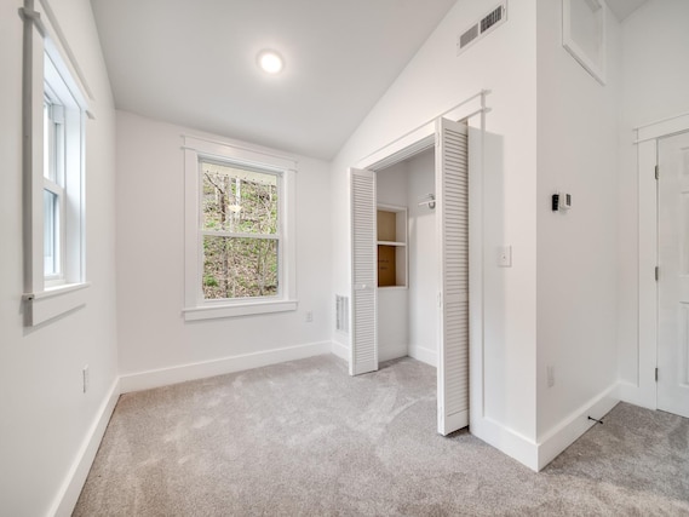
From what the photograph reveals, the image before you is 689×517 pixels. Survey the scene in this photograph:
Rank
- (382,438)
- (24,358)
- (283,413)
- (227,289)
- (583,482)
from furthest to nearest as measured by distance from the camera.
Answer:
1. (227,289)
2. (283,413)
3. (382,438)
4. (583,482)
5. (24,358)

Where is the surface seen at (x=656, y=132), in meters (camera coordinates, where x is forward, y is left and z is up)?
(2.15, -2.38, 0.95)

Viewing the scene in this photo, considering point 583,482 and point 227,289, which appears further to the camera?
point 227,289

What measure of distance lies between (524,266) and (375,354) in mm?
1892

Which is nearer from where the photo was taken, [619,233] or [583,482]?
[583,482]

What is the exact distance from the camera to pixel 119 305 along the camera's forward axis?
8.85 ft

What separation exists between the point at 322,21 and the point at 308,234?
81.5 inches

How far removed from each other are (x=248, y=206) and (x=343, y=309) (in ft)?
5.25

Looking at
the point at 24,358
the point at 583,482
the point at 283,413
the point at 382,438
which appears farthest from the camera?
the point at 283,413

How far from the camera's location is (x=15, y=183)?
111cm

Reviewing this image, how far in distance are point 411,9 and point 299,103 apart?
1202 mm

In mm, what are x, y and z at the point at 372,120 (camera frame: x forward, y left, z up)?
(3065, -296, 1416)

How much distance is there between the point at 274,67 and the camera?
8.23 feet

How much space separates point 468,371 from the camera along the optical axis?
2015 millimetres

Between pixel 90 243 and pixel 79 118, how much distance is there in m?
0.73

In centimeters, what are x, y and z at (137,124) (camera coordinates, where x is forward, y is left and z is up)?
(279, 184, 120)

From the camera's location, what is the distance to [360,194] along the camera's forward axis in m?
3.09

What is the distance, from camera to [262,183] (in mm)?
3515

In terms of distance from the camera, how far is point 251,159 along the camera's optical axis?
3.32 meters

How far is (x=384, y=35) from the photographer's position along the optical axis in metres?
2.37

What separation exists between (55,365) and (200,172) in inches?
88.3

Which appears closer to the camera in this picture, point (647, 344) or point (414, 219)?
point (647, 344)

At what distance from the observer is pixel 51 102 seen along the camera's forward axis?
1740mm
